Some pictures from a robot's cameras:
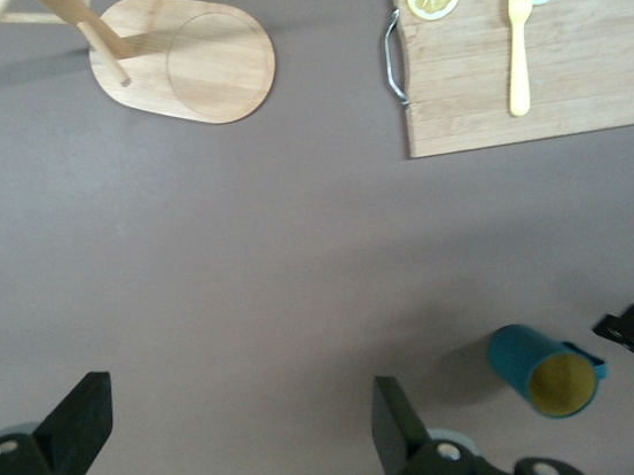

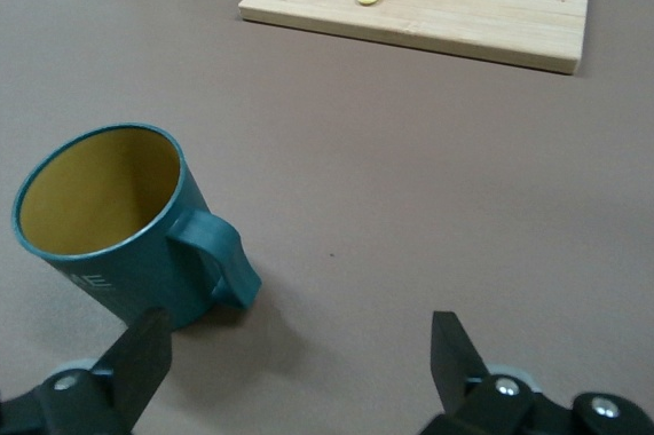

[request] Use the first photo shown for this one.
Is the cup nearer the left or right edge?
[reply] right
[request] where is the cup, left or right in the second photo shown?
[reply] left
